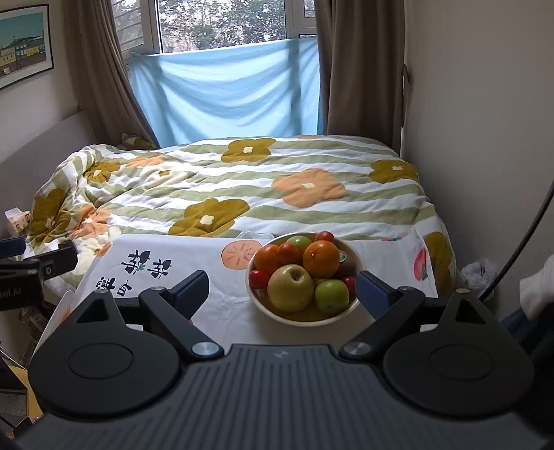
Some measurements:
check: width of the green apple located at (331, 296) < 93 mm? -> Yes.
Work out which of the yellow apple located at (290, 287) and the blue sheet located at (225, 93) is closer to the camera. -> The yellow apple.
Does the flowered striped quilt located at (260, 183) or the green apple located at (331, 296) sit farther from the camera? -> The flowered striped quilt.
